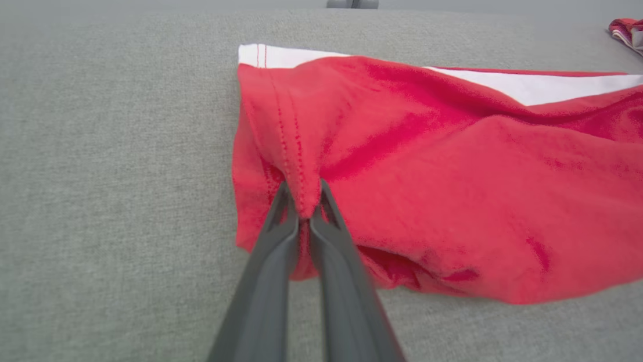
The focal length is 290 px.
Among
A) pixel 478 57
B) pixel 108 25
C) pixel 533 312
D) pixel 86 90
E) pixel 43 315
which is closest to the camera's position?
pixel 43 315

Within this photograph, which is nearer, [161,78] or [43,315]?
[43,315]

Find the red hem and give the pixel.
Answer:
[305,194]

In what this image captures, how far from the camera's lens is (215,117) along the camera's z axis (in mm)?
171

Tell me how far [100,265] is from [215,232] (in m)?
0.051

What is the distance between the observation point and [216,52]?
8.14 inches

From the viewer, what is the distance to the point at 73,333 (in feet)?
0.354

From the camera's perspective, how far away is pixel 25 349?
102mm

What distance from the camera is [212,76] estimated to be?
190mm

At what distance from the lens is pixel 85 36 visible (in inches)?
7.89

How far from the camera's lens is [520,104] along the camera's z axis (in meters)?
0.195

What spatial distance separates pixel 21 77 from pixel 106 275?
162mm

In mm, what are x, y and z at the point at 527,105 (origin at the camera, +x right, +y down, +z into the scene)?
(146, -54, 202)

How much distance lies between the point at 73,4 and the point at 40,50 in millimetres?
386

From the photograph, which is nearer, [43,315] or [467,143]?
[43,315]

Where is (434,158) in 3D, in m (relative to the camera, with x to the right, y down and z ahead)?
(0.065, -0.013, 0.167)

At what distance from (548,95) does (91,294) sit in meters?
0.308

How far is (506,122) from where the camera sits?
0.607 ft
